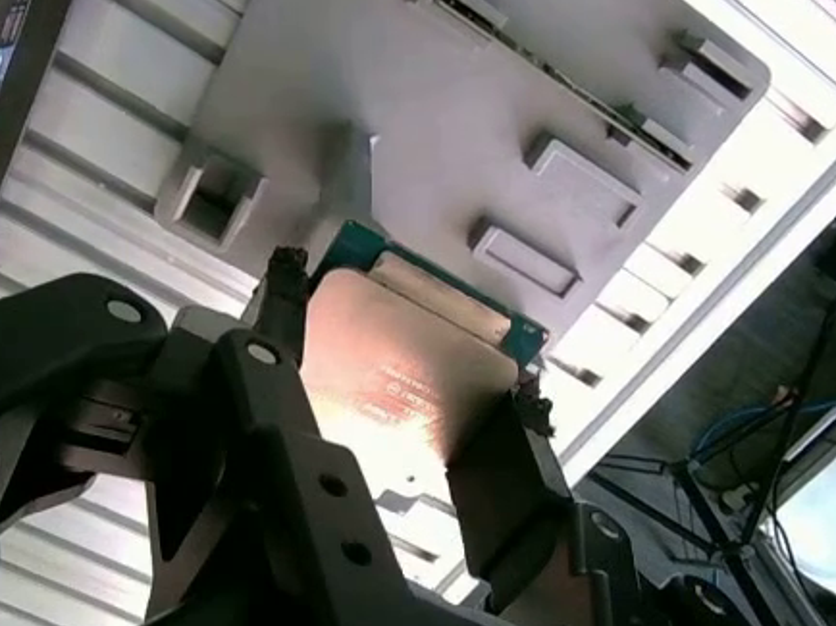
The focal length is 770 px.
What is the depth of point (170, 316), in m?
0.417
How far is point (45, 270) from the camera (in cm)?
40.4
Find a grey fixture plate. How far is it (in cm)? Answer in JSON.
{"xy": [334, 49], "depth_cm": 33.9}
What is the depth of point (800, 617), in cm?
109.7
